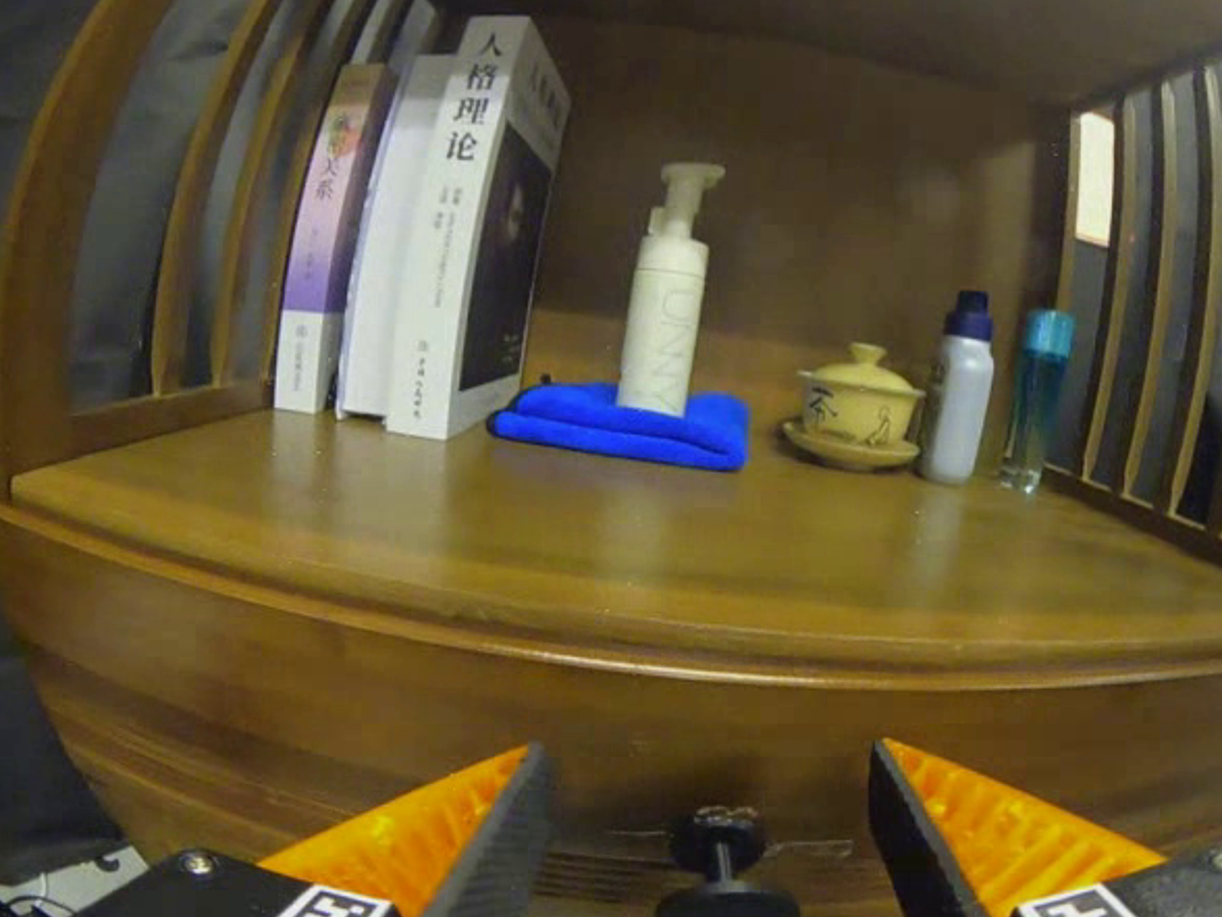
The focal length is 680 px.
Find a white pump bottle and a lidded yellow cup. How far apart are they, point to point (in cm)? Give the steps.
White pump bottle: pixel (666, 296), depth ≈ 38.0 cm
Lidded yellow cup: pixel (859, 402), depth ≈ 38.8 cm
Gap across the image ≈ 13.2 cm
Depth gap = 38.8 - 38.0 = 0.8 cm
Straight-line distance = √(gap across the image² + depth gap²) = √(13.2² + 0.8²) = 13.2 cm
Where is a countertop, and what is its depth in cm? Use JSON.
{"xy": [655, 545], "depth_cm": 22.5}
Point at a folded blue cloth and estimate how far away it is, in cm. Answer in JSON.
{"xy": [622, 425], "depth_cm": 35.0}
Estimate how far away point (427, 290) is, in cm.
30.5
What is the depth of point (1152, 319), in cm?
36.0
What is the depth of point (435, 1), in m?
0.362
